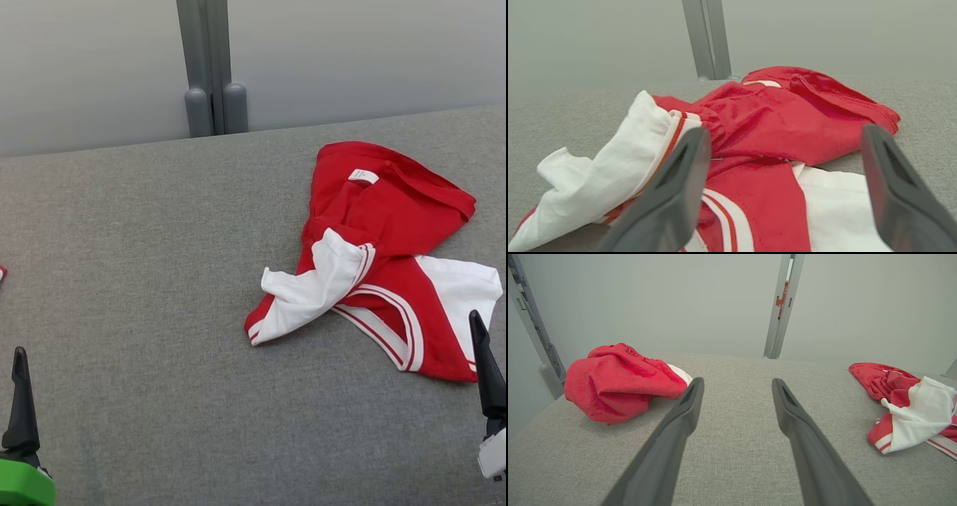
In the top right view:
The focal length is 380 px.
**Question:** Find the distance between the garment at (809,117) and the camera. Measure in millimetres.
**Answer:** About 311 millimeters

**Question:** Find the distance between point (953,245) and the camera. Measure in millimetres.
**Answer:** About 67 millimeters

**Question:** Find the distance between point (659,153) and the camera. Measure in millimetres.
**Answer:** About 239 millimeters

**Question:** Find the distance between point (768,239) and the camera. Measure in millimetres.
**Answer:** About 224 millimeters

